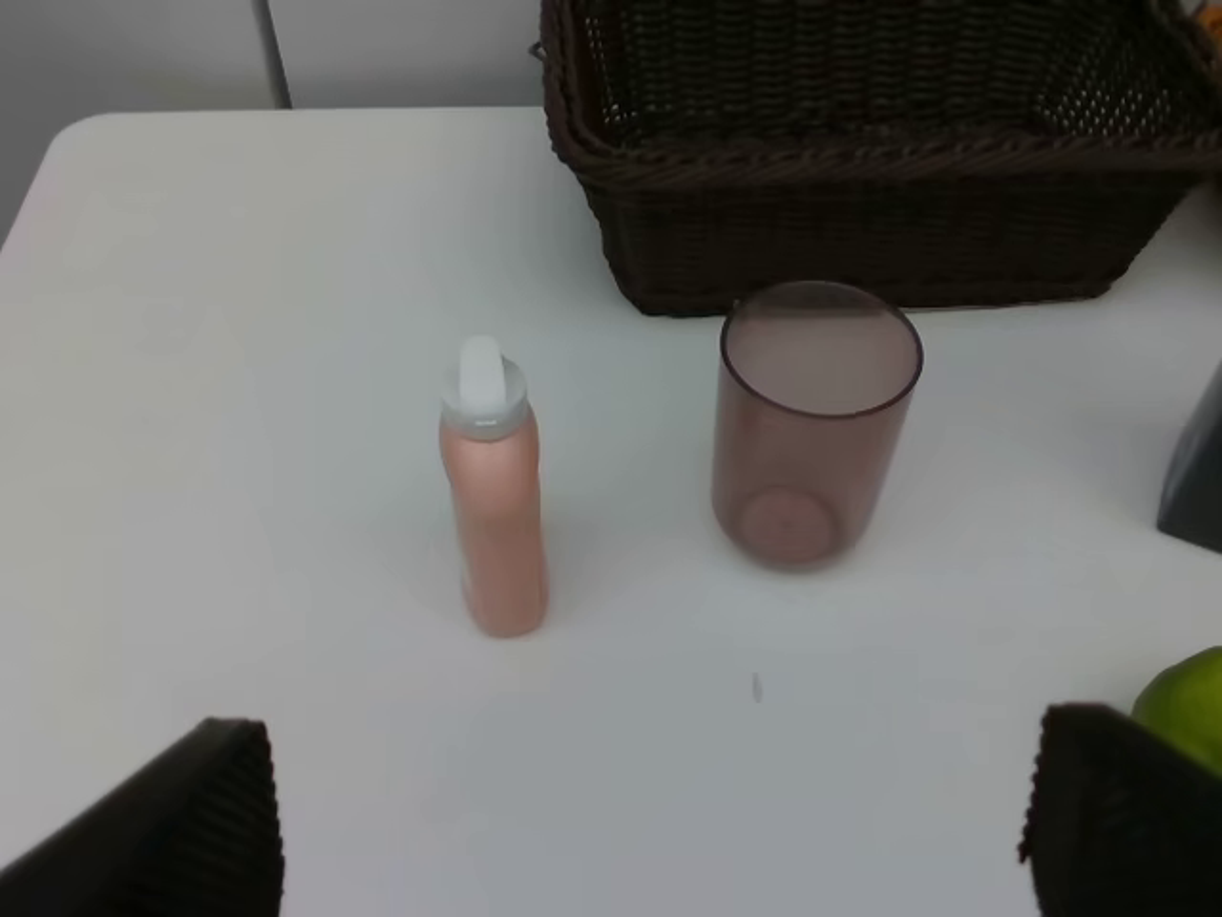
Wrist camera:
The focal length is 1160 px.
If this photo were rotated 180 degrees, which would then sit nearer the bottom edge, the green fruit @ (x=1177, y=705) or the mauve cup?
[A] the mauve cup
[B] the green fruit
A
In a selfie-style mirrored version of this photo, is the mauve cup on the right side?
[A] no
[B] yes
A
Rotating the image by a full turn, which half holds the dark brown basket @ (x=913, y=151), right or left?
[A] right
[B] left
A
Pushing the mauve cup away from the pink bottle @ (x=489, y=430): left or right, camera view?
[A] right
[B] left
A
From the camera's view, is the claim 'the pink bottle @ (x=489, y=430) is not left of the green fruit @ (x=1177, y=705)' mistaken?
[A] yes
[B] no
A
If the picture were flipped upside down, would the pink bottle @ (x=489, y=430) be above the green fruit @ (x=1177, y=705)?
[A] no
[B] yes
A
